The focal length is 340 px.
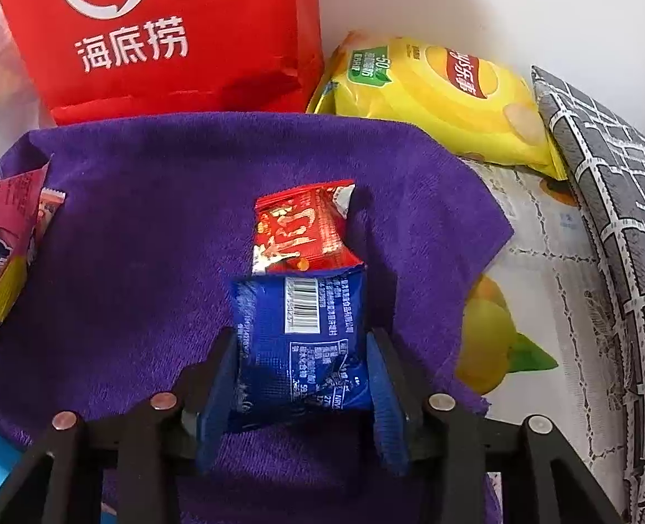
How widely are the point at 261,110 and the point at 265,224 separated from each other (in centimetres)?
8.4

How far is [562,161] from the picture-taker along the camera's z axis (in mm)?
195

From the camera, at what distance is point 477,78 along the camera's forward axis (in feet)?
0.680

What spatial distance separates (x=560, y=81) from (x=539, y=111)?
0.101 metres

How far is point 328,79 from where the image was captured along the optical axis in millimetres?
201

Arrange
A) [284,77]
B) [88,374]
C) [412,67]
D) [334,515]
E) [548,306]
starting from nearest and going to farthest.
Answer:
[334,515] < [88,374] < [548,306] < [284,77] < [412,67]

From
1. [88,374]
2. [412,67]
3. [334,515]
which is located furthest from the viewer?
[412,67]

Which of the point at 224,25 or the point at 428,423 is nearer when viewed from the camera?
the point at 428,423

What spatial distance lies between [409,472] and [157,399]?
6.2cm

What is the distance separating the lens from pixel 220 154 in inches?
8.00

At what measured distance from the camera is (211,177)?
0.202 meters

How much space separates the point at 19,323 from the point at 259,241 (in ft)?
0.529

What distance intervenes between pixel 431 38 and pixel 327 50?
0.097 m

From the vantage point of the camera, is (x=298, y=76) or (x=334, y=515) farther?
(x=298, y=76)

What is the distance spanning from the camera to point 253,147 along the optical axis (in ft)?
0.647

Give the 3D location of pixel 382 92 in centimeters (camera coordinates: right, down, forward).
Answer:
(3.9, -10.6, 19.3)

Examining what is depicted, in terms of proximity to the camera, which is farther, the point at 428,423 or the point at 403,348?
the point at 403,348

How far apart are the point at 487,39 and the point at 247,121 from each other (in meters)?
0.239

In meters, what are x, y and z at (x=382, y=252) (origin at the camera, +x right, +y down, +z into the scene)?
(0.027, -0.004, 0.155)

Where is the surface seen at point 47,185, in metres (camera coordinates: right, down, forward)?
(-0.224, -0.061, 0.207)

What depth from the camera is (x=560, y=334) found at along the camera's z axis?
0.146 m

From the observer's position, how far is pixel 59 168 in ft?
0.701

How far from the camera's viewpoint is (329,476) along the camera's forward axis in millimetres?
111
